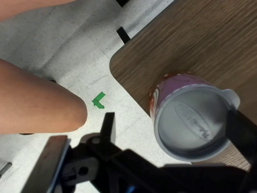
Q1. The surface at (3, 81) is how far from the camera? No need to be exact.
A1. 45 cm.

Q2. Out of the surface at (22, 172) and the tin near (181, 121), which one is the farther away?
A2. The surface at (22, 172).

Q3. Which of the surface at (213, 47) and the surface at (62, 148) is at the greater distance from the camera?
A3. The surface at (213, 47).

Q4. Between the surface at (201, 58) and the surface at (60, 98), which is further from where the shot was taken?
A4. The surface at (60, 98).

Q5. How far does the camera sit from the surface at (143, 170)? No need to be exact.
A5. 8 cm.

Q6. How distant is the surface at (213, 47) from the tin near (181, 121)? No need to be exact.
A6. 9 cm.

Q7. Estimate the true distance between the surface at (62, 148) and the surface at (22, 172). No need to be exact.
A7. 123 cm.

